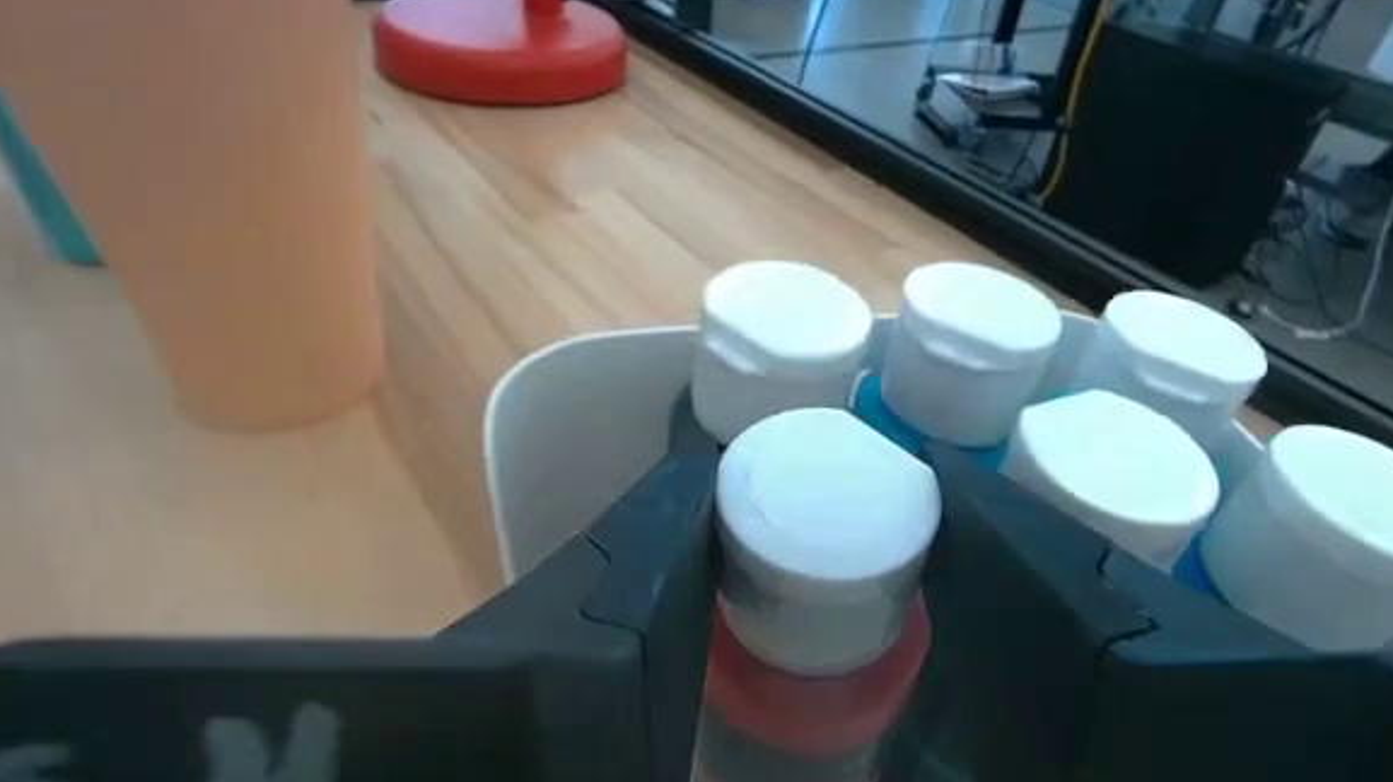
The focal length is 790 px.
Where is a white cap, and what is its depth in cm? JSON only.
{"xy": [824, 505], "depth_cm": 9.1}
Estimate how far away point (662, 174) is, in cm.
39.0
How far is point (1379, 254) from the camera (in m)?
2.192
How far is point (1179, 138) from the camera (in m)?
2.072
